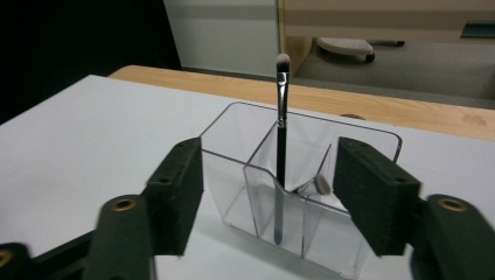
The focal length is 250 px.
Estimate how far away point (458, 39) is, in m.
1.069
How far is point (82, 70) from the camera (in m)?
1.207
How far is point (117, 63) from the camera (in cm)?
136.7
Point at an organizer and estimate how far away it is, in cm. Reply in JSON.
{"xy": [322, 237], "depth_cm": 17.1}
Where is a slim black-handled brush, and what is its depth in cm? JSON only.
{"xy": [283, 58], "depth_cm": 18.1}
